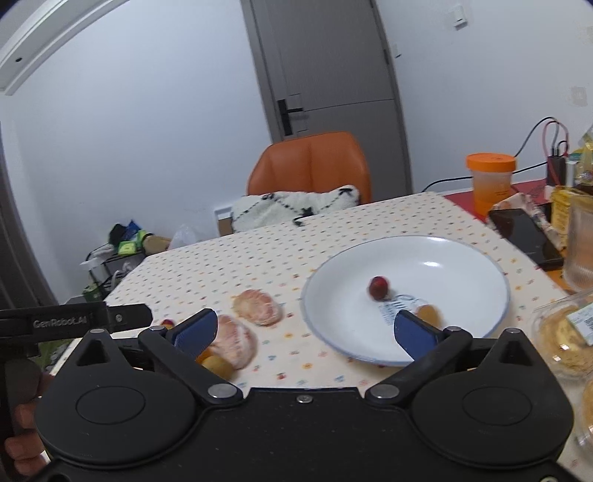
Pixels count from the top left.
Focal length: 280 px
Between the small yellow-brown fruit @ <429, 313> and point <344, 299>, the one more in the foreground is the small yellow-brown fruit @ <429, 313>.
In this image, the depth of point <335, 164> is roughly 97cm.
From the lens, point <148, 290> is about 45cm away.
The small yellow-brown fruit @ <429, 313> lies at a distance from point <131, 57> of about 220cm.
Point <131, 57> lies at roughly 132cm from the camera.
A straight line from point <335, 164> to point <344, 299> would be 76cm long.
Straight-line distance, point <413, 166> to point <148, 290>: 175cm.
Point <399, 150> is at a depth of 174cm.
